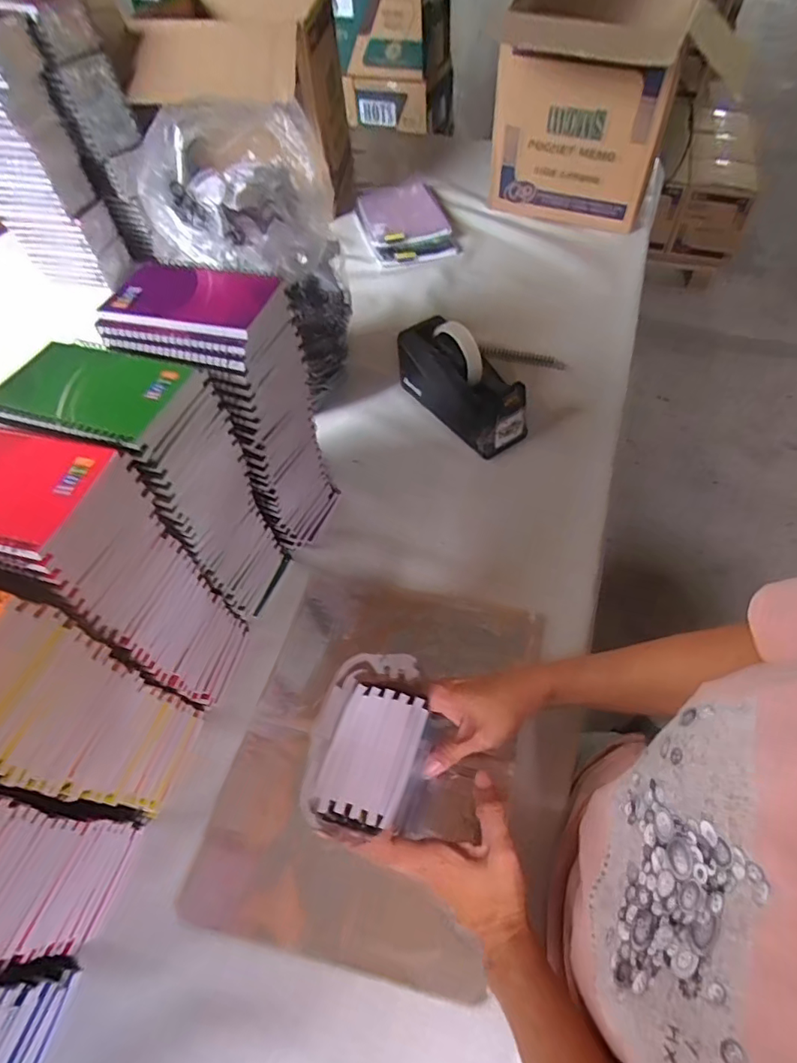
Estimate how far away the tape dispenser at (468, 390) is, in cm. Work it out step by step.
Endpoints: (404, 329), (520, 442)
Physical size ≈ 22.0 cm
Size in the image = √((520 − 404)² + (442 − 329)²) = 162 px
Focal length ≈ 510 px
Depth = focal length × physical size / size in the image = 510 × 22.0 / 162 = 69.3 cm
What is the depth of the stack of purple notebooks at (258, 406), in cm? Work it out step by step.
Endpoints: (132, 272), (335, 504)
Physical size ≈ 31.6 cm
Size in the image = √((335 − 132)² + (504 − 272)²) = 308 px
Depth = focal length × physical size / size in the image = 510 × 31.6 / 308 = 52.3 cm
